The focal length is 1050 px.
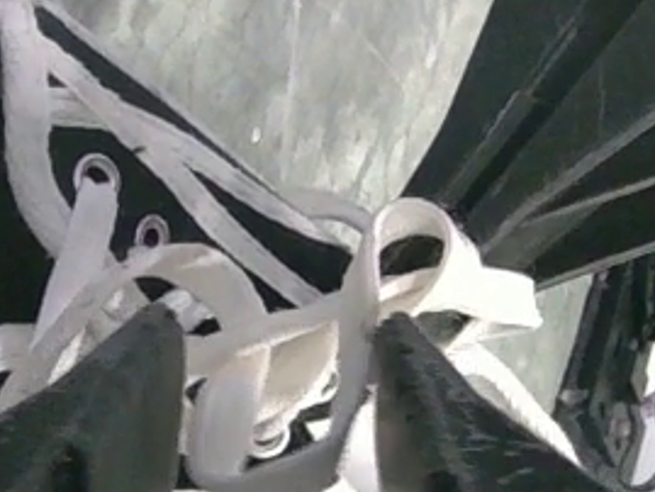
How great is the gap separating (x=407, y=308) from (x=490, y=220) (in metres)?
0.019

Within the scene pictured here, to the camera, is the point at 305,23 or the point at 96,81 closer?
the point at 96,81

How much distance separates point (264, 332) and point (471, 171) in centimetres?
4.1

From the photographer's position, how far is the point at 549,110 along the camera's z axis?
0.532ft

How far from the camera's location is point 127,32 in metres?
0.232

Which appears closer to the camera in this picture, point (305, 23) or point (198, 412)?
point (198, 412)

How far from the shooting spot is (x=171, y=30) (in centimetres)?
24.3

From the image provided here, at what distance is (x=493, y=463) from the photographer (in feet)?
0.300

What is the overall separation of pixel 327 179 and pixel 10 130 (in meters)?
0.158

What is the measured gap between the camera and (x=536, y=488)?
86mm

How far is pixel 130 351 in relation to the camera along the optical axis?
0.124 metres

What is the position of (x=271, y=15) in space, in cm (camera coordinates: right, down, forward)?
(-1.5, -6.1, 27.6)

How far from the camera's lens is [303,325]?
6.51 inches

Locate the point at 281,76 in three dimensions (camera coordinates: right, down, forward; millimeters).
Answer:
(-12, -46, 282)

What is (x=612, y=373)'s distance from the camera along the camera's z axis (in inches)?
19.90

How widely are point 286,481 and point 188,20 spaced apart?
0.424 ft

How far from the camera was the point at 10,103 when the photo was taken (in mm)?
154

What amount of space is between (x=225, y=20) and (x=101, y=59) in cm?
9.0

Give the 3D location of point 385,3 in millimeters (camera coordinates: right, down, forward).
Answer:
(18, -76, 326)

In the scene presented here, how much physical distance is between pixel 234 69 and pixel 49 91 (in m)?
0.108
